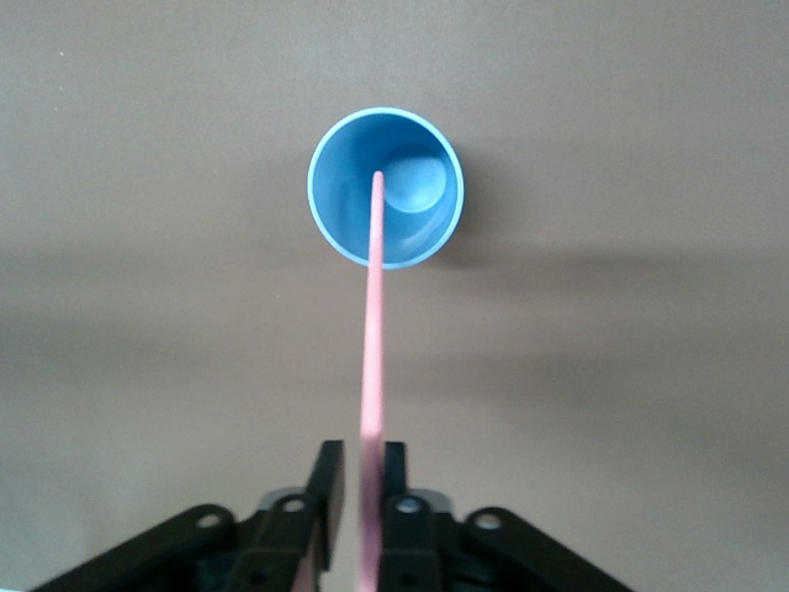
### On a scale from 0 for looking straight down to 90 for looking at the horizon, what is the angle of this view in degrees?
Approx. 19°

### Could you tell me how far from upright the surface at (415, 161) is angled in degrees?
Approx. 85°

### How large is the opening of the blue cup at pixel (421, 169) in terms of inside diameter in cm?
Approx. 7 cm

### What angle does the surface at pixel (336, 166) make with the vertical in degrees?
Approx. 12°

